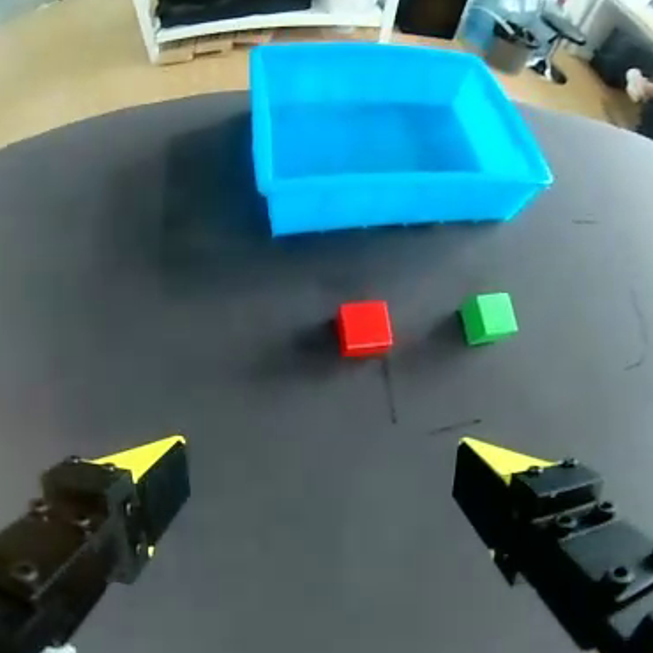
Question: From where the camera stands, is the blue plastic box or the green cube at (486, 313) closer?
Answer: Pretty sure it's the green cube.

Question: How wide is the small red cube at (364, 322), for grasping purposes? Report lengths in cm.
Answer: Best guess: 3.2 centimeters.

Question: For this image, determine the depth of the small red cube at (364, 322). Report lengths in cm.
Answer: 24.0 centimeters from the camera.

